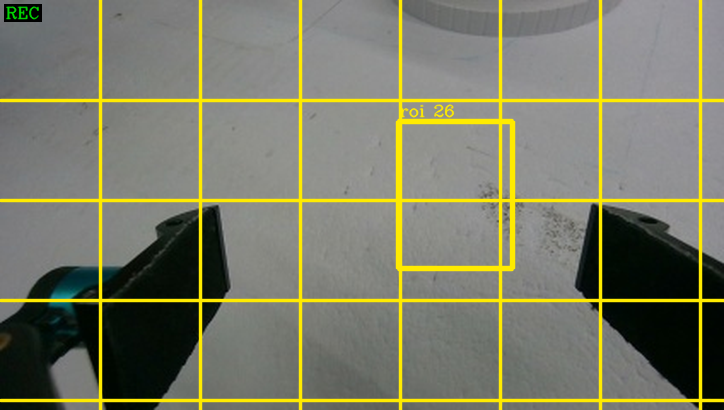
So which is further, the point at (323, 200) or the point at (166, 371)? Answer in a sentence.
The point at (323, 200) sits farther back.
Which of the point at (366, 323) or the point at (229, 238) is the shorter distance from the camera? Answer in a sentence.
That would be the point at (366, 323).
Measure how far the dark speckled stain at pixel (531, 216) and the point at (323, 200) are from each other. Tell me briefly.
About 90 millimetres.
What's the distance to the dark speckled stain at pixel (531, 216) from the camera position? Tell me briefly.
About 155 millimetres.
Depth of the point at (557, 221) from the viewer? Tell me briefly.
Depth: 152 millimetres.
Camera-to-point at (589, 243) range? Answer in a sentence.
The point at (589, 243) sits about 88 millimetres away.
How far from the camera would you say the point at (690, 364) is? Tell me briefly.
Roughly 65 millimetres from the viewpoint.
